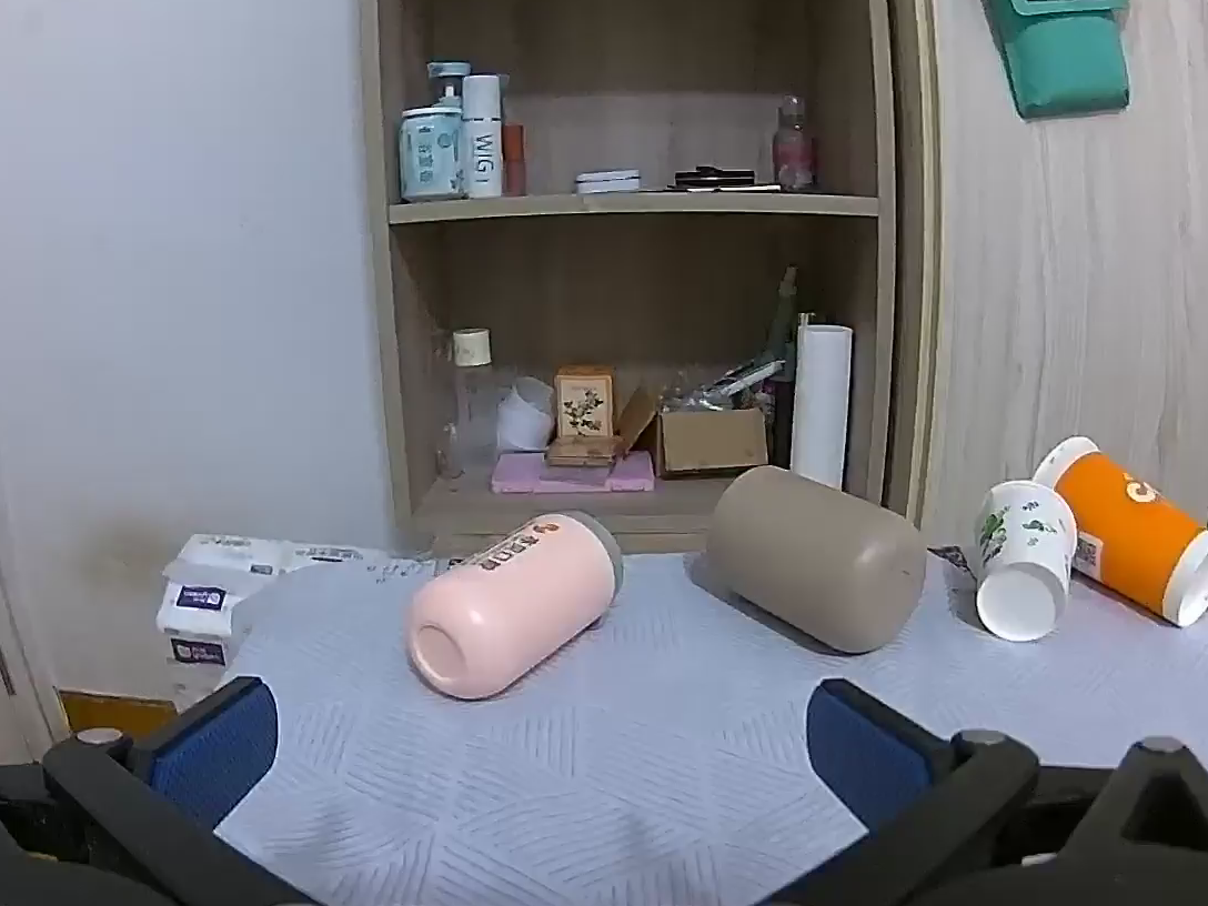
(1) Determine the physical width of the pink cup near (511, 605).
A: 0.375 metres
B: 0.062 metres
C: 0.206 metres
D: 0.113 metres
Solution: B
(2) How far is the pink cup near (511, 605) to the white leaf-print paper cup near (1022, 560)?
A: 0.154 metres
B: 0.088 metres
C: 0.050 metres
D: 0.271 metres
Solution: D
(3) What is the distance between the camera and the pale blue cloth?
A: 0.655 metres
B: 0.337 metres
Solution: B
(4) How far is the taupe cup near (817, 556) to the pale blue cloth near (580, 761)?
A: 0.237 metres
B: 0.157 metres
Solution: B
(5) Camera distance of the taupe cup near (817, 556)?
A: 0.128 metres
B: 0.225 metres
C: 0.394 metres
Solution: C
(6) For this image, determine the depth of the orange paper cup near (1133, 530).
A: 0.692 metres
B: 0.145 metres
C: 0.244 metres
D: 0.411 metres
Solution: D
